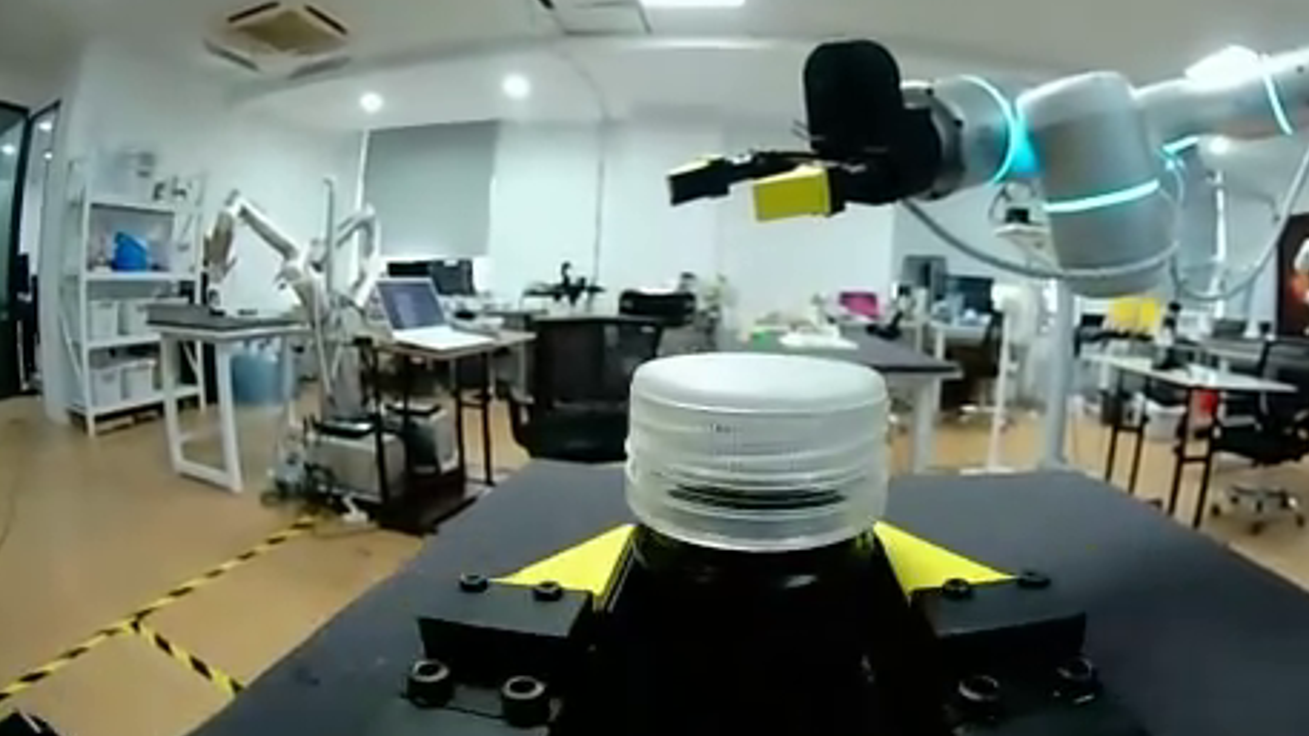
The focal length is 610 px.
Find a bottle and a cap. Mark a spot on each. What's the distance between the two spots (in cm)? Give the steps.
Bottle: at (746, 731), depth ~ 8.2 cm
Cap: at (757, 445), depth ~ 8.4 cm
Offset across the image ~ 5.2 cm
Depth offset = 8.4 - 8.2 = 0.2 cm
Total distance = sqrt(offset across the image**2 + depth offset**2) = sqrt(5.2**2 + 0.2**2) = 5.2 cm
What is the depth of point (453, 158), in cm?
402.1
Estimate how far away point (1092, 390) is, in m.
4.509
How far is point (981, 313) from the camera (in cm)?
426.3
